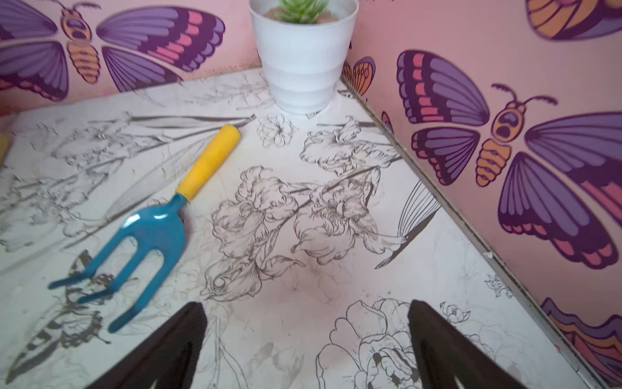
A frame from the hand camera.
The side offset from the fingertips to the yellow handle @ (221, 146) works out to 4.0 inches left.
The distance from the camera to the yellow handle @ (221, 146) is 10.2 inches.
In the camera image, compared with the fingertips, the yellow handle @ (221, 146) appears higher.
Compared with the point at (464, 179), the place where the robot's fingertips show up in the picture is lower.
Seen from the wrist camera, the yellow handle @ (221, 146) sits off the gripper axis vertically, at 0.6 inches up.
